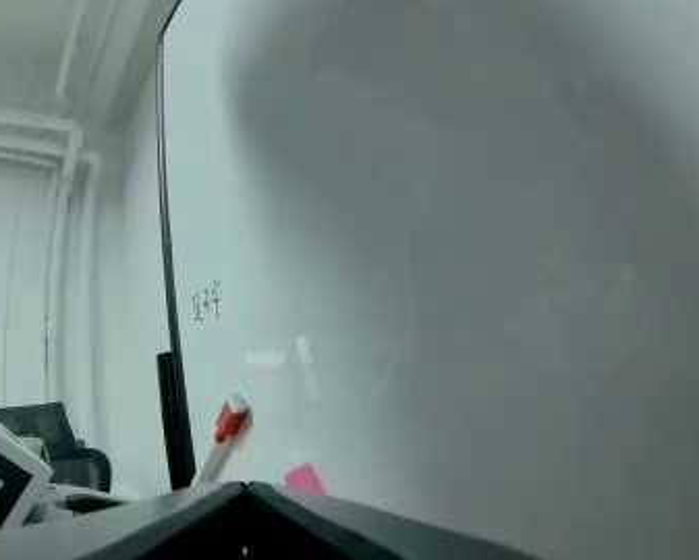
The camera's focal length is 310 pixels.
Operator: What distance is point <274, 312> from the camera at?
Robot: Around 17.7cm
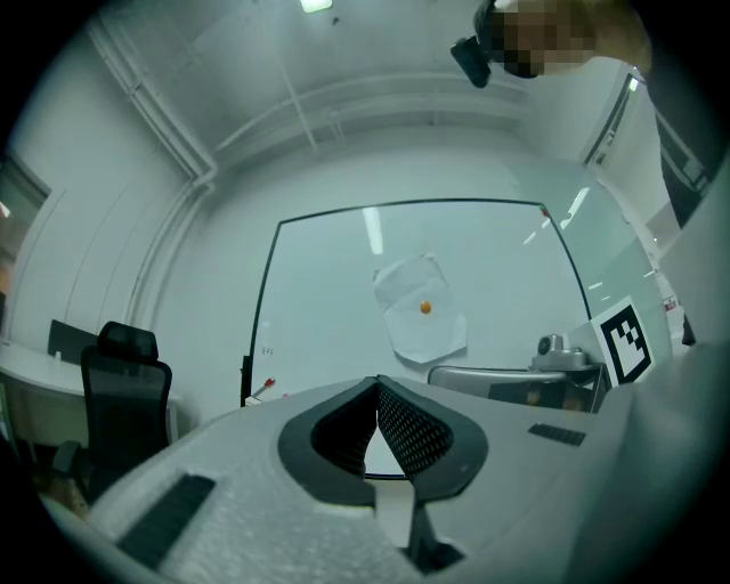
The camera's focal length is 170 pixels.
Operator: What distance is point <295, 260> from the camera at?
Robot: Around 59.6cm
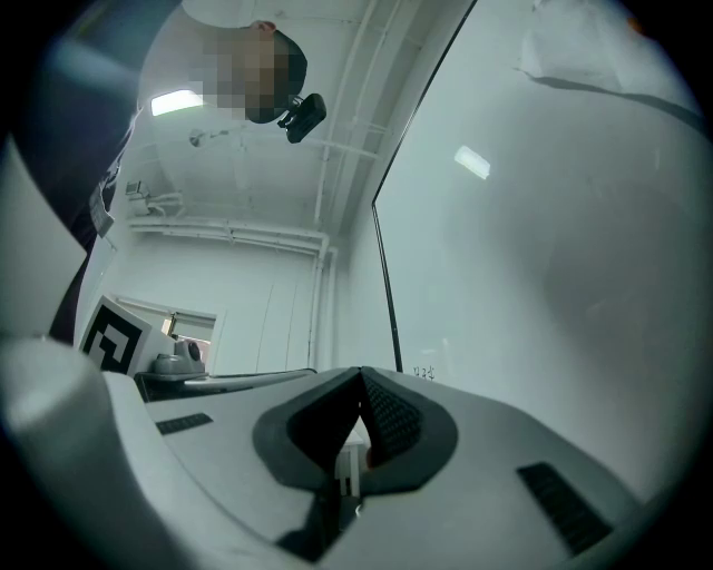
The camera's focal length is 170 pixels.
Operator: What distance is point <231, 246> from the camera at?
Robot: Around 205.0cm
